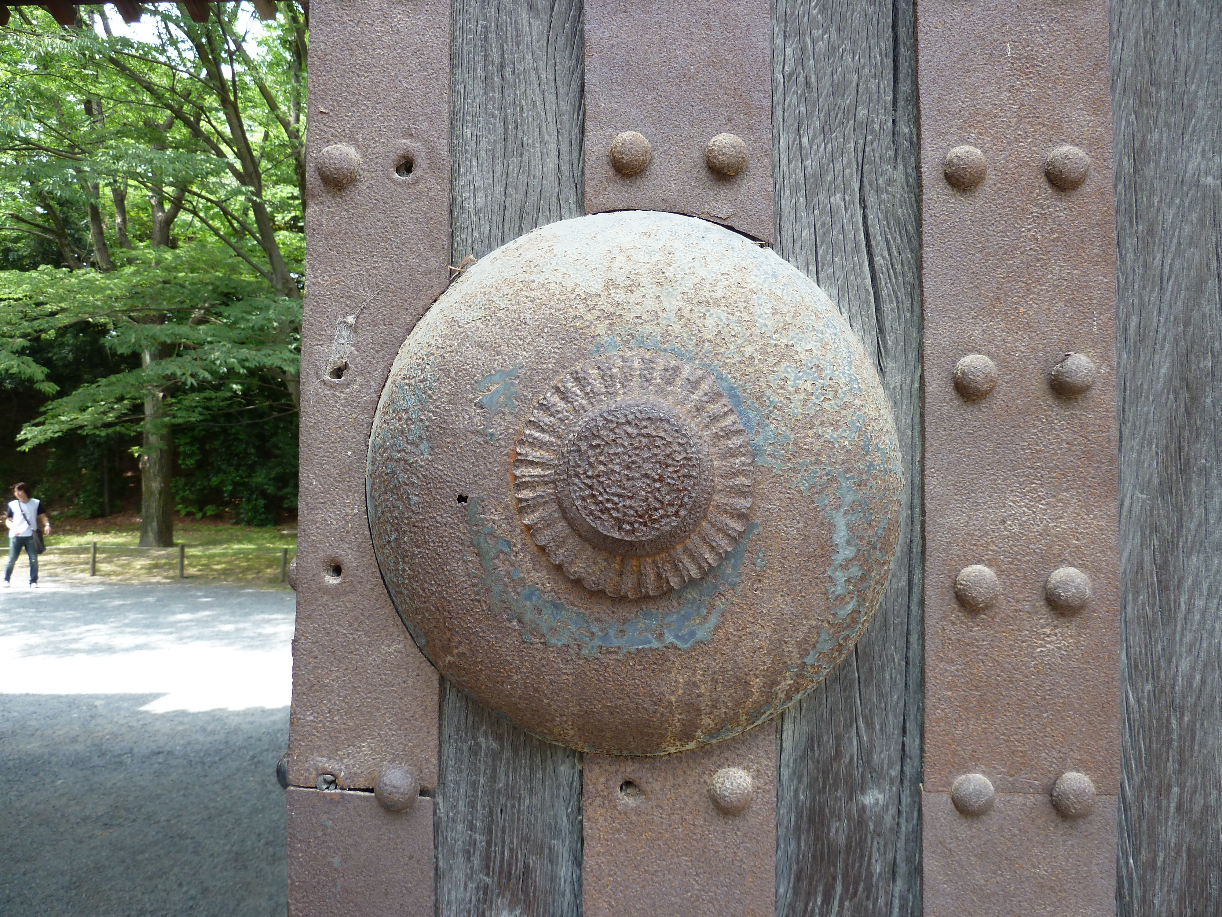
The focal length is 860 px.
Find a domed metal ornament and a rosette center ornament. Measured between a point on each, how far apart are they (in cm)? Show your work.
Domed metal ornament: at (636, 483), depth ≈ 39.0 cm
Rosette center ornament: at (634, 473), depth ≈ 39.0 cm
Gap in the image plane ≈ 0.4 cm
Depth gap = 39.0 - 39.0 = 0.0 cm
Distance = √(gap in the image plane² + depth gap²) = √(0.4² + 0.0²) = 0.4 cm
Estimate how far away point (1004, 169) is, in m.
0.423
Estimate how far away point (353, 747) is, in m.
0.421
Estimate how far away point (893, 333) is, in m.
0.429
